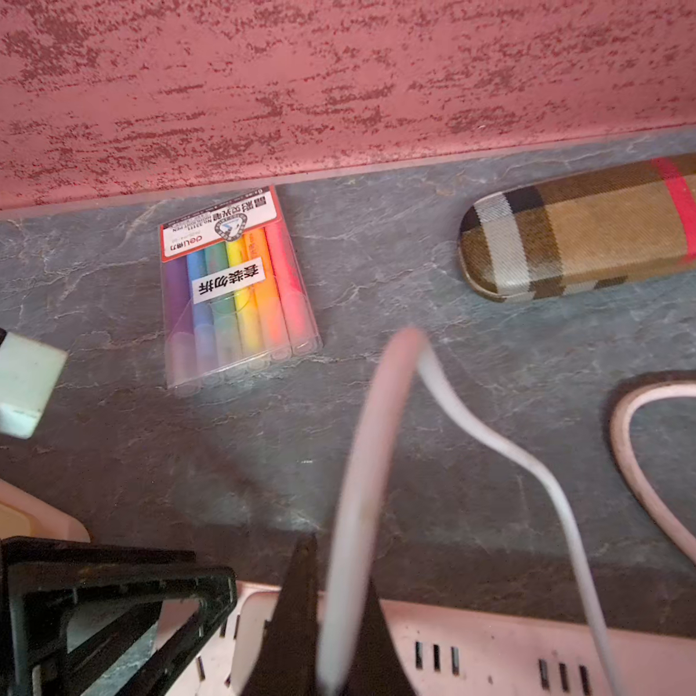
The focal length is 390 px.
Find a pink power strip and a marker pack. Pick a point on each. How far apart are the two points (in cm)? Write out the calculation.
Pink power strip: at (550, 657), depth ≈ 13.8 cm
Marker pack: at (237, 288), depth ≈ 26.0 cm
Gap across the image ≈ 19.2 cm
Depth gap = 26.0 - 13.8 = 12.2 cm
Total distance = sqrt(gap across the image^2 + depth gap^2) = sqrt(19.2^2 + 12.2^2) = 22.7 cm
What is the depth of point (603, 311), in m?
0.222
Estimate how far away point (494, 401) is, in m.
0.210
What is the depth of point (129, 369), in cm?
26.5
